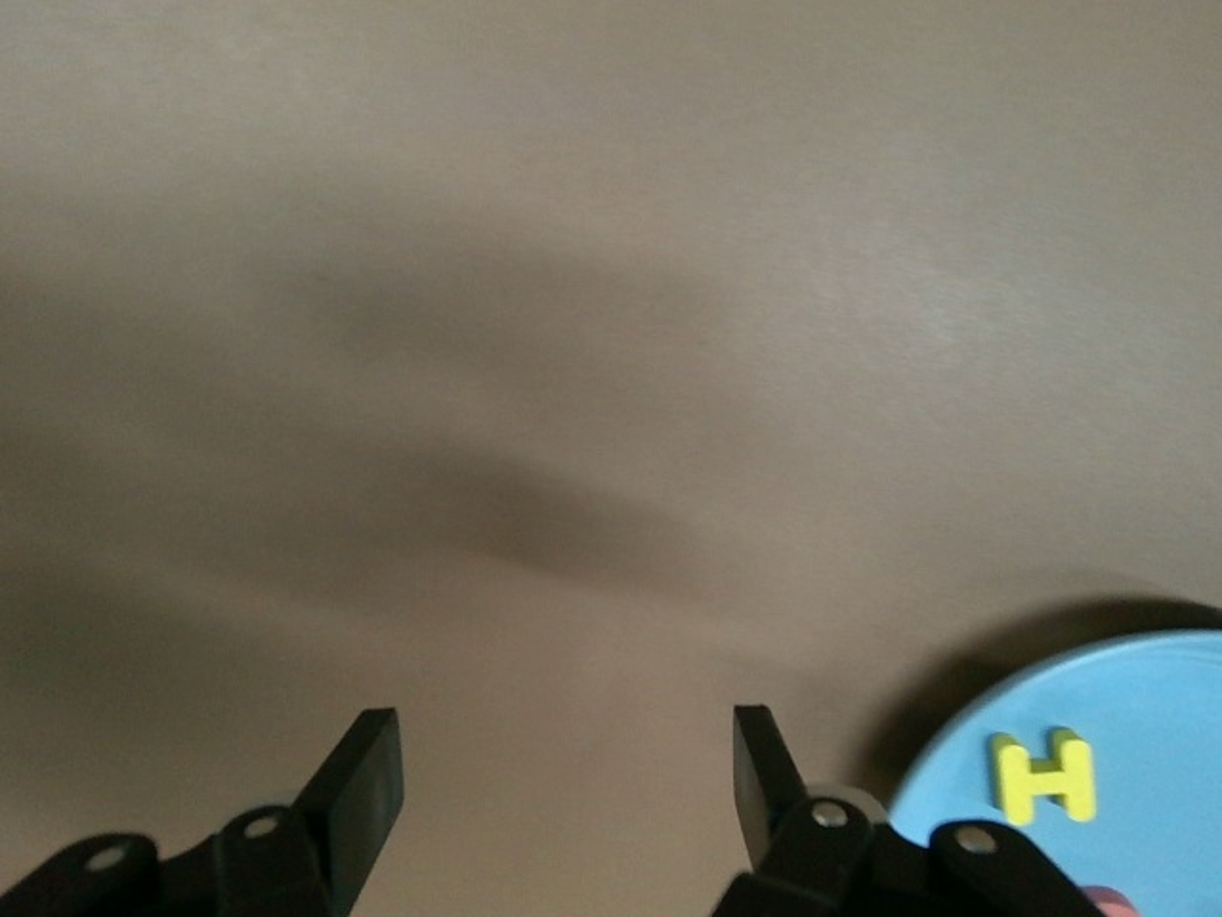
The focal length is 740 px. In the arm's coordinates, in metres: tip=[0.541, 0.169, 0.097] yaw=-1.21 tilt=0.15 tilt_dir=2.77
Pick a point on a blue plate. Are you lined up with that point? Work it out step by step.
Blue plate: at (1146, 698)
Going straight down, the gripper lands at: (610, 567)
Offset right in the image: about 0.186 m
Offset up in the image: about -0.043 m
Image right, in the arm's axes = (cos(yaw), sin(yaw)) = (cos(-1.21), sin(-1.21)) = (0.353, -0.936)
Image up, in the arm's axes = (-sin(yaw), cos(yaw)) = (0.936, 0.353)
Move = offset right * image right + offset up * image up = 0.186 * (0.353, -0.936) + (-0.043) * (0.936, 0.353) = (0.025, -0.189) m
New position = tip + move = (0.541, 0.169) + (0.025, -0.189) = (0.566, -0.020) m
Distance to move = sqrt(0.025^2 + (-0.189)^2) = 0.191 m
Lined up (within 0.02 m)? 0.191 >= 0.02, so no
